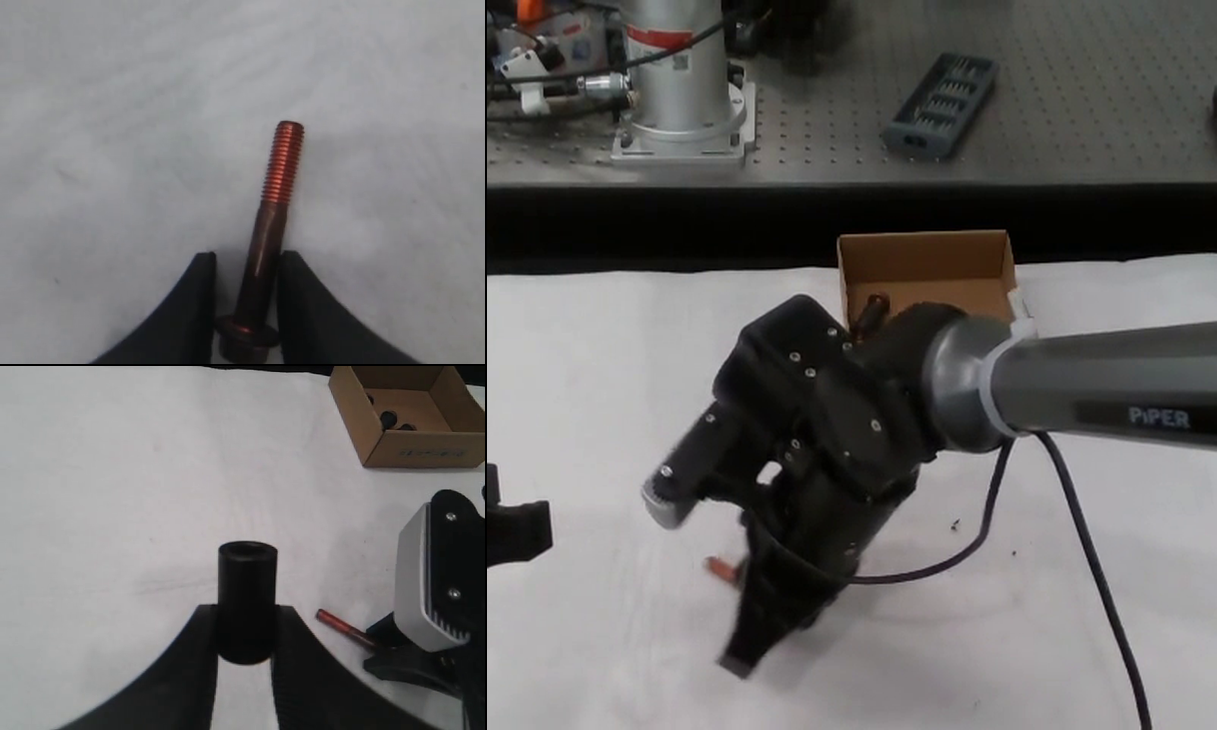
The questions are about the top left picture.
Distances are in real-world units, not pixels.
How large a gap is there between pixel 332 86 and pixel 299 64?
1.4 centimetres

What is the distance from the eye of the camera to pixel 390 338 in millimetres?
129

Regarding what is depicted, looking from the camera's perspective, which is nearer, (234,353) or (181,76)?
(234,353)

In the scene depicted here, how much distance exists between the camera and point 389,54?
0.431ft

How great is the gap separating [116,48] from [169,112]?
0.088 ft

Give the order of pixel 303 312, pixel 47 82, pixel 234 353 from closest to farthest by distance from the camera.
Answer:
1. pixel 303 312
2. pixel 234 353
3. pixel 47 82

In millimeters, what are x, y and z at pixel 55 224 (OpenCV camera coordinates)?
(-64, 20, 124)

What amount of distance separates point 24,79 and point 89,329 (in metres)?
0.086

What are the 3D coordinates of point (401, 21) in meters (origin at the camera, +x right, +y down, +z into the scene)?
(0.055, -0.050, 0.132)

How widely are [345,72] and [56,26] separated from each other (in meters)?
0.098

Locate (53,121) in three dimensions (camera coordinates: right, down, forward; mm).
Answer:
(-64, -14, 123)

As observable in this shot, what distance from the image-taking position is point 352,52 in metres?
0.131

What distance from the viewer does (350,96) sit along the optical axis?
0.429 ft

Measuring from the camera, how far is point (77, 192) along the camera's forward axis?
0.409 ft

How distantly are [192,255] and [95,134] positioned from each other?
0.172 feet

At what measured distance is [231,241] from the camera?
0.416 feet

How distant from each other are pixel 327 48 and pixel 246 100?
0.033m

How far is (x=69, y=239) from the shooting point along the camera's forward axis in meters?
0.125

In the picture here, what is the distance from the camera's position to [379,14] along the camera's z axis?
0.131 metres

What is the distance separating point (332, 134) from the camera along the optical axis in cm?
12.7

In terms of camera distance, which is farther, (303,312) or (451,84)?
(451,84)

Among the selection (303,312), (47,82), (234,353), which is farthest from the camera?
(47,82)
